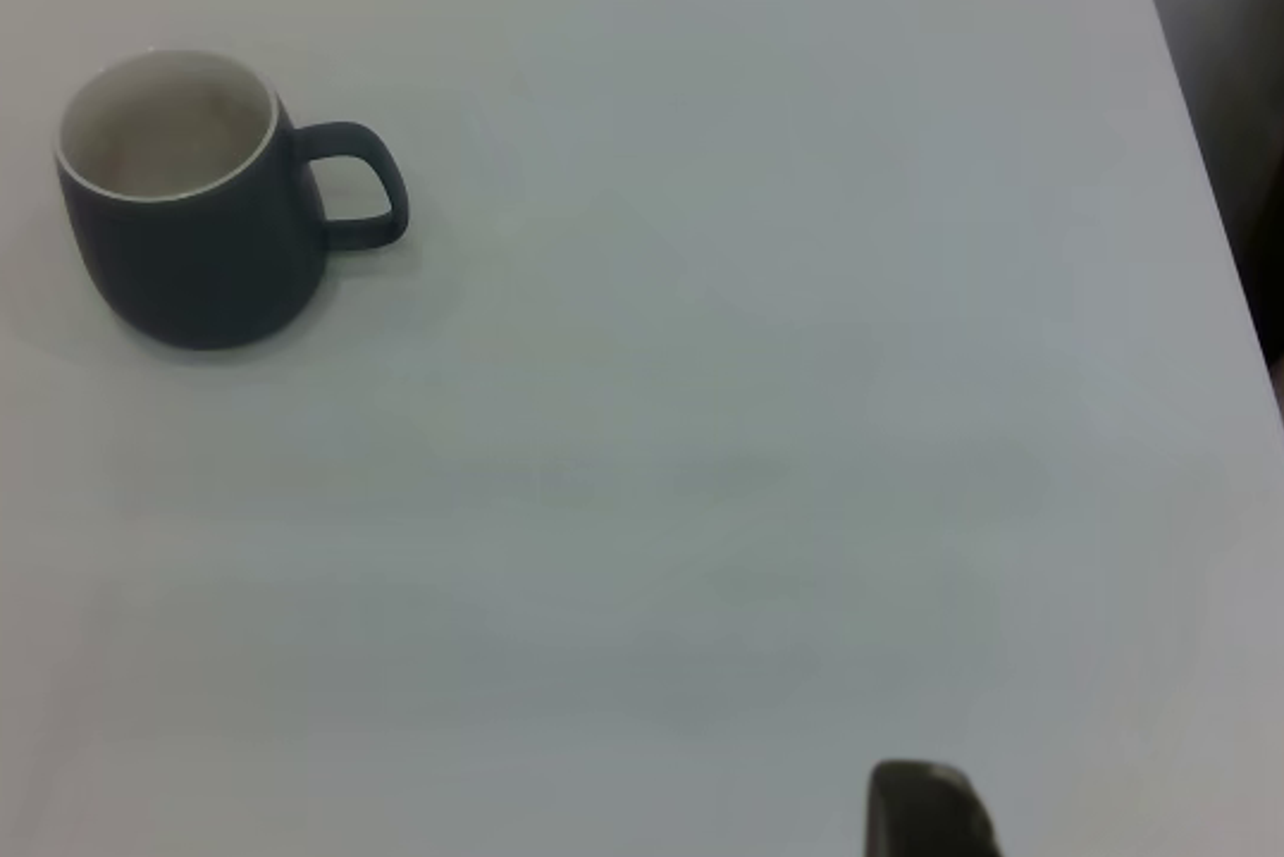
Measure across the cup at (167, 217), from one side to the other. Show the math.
True size ≈ 9.8 cm
Edges: (91, 277), (289, 124)
Size in the image = √((289 - 91)² + (277 - 124)²) = 250 px
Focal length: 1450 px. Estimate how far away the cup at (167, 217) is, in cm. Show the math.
Distance from the camera = focal length × true size / size in the image = 1450 × 9.8 / 250 = 56.8 cm
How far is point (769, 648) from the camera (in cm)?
50.9
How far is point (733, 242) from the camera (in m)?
0.607
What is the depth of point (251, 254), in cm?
54.0
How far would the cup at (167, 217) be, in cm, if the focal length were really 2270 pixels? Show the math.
Distance from the camera = focal length × true size / size in the image = 2270 × 9.8 / 250 = 89.0 cm
